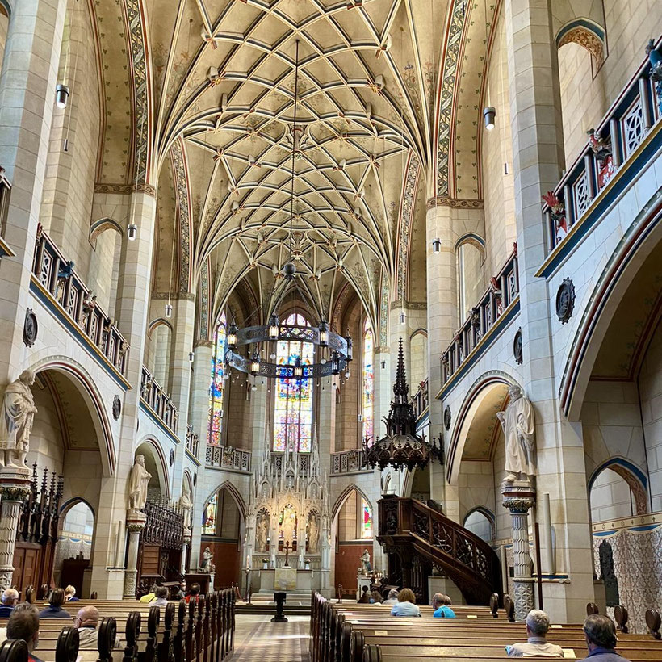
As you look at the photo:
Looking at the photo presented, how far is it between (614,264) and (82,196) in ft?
44.5

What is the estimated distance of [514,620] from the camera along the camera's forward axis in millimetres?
9406

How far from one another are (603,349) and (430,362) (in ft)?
29.1

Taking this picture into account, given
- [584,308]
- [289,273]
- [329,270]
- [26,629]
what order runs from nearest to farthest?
[26,629], [584,308], [289,273], [329,270]

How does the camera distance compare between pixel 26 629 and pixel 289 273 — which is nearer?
pixel 26 629

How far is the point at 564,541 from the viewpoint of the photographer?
31.3ft

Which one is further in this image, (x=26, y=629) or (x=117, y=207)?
(x=117, y=207)

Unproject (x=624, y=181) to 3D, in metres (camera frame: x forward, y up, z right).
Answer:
(8.16, 1.63, 3.20)

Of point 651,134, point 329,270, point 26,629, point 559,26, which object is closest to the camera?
point 26,629

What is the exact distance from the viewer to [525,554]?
10.0 meters

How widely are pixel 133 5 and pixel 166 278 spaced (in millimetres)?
10317

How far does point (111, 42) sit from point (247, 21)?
3.94 metres

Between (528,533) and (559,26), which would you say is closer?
(528,533)

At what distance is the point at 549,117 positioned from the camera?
38.2 ft

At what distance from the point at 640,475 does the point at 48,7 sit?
11.2 meters

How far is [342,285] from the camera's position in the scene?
3384 centimetres

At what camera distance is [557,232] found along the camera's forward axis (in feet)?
35.2

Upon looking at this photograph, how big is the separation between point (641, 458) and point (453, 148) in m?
11.1

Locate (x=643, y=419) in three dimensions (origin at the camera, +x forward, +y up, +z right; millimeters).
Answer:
(10312, -1217, 4297)

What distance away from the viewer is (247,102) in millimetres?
22734

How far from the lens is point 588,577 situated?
30.9ft

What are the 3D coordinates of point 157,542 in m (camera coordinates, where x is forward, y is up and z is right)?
(20.62, -5.81, -4.79)

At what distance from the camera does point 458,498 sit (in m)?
17.0
